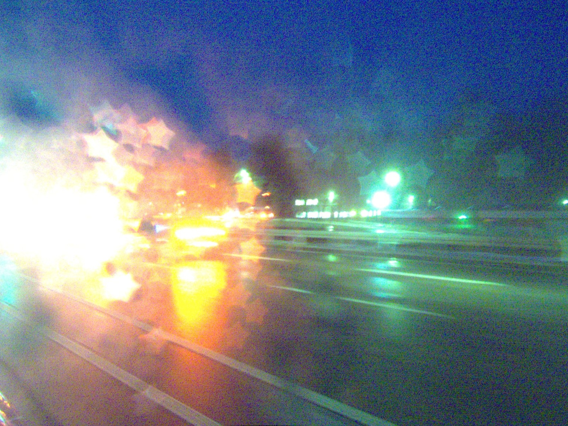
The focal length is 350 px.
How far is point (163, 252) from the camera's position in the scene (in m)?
12.2

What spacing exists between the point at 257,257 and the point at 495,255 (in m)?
7.88

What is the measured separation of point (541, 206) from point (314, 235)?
55098mm

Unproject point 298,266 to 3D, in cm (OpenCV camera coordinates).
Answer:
(41, 154, 1064)

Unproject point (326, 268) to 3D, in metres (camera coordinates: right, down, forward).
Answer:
(1.19, 1.54, 10.06)

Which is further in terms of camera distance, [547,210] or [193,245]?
[547,210]

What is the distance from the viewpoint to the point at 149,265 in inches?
429

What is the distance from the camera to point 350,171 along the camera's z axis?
187 feet

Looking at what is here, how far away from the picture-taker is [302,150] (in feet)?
115

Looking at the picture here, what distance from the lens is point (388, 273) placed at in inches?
363

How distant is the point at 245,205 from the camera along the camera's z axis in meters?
43.3

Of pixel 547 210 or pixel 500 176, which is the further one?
pixel 547 210

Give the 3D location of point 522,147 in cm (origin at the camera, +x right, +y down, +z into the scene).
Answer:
(2381, -634, 3667)

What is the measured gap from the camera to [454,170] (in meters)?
25.5

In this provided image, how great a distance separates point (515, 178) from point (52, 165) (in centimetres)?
5311

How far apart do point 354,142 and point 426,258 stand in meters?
42.4

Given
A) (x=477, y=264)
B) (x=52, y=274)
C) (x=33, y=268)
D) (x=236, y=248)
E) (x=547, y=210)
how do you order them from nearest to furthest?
(x=52, y=274) < (x=33, y=268) < (x=477, y=264) < (x=236, y=248) < (x=547, y=210)

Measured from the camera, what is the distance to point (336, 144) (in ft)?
180

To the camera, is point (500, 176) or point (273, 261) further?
point (500, 176)

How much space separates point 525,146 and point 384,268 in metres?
35.1

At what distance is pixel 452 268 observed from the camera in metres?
9.87

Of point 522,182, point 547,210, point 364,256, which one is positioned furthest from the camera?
point 547,210

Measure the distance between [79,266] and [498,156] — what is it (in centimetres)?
3738
